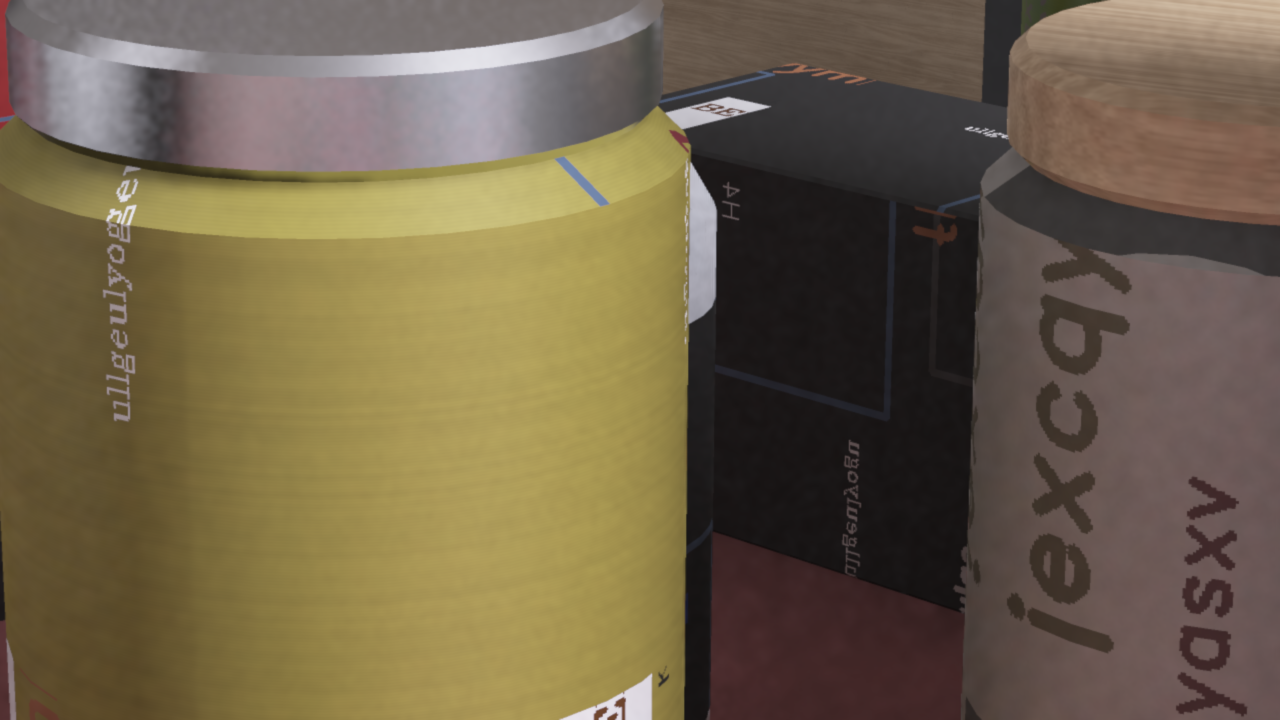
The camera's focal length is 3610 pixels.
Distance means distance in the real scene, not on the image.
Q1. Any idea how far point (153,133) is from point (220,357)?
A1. 0.027 m

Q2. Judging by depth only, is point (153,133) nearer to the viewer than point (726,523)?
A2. yes

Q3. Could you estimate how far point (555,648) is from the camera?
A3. 0.436 m

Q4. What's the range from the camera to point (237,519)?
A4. 0.422 m

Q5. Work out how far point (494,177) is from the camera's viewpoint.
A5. 0.419 m

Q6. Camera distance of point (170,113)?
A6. 0.413 m

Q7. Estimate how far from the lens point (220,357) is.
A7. 0.416 m

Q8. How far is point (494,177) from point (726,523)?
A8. 0.280 m

